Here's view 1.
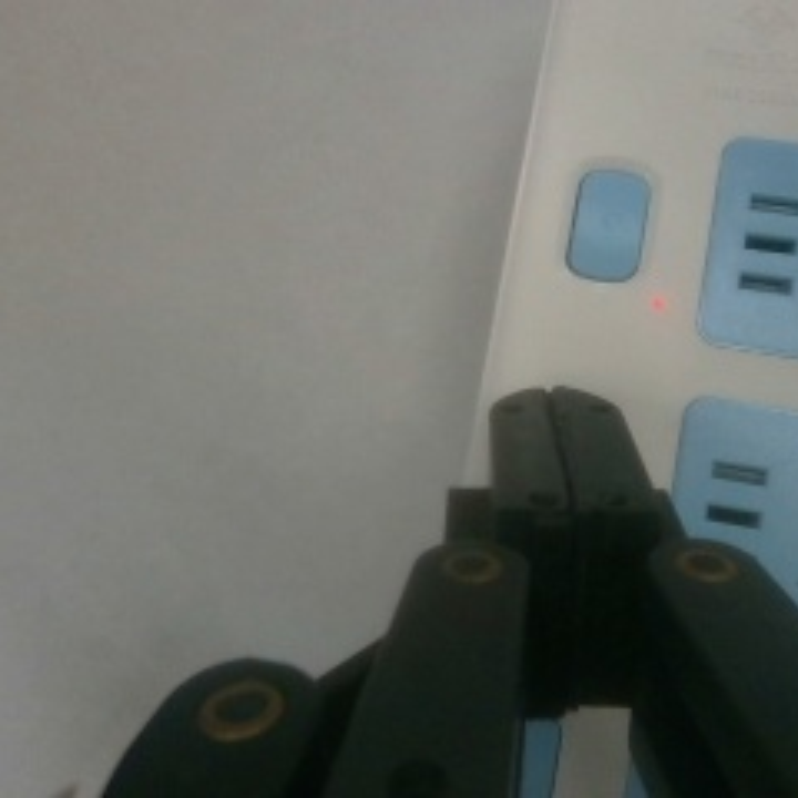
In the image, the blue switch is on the right.
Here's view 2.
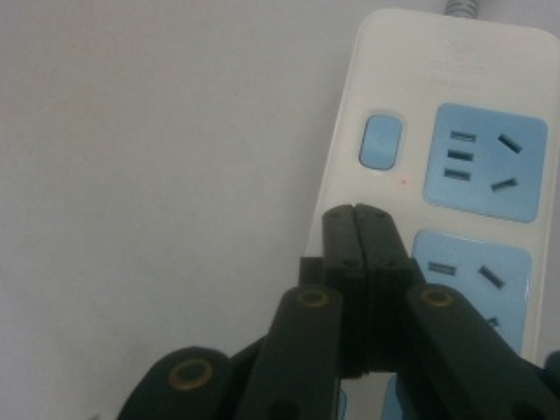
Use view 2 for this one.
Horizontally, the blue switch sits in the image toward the right.
